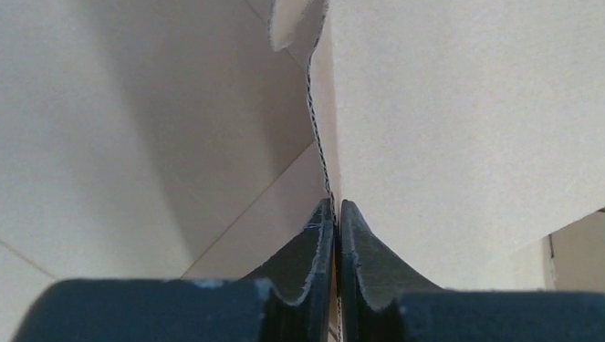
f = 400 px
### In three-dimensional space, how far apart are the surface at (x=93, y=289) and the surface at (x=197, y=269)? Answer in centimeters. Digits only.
22.7

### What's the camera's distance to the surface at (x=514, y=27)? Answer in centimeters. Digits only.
19.9

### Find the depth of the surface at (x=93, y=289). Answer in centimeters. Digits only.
3.5

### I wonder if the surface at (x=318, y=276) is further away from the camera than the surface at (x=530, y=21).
No.

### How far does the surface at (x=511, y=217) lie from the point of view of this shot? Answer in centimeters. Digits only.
23.9

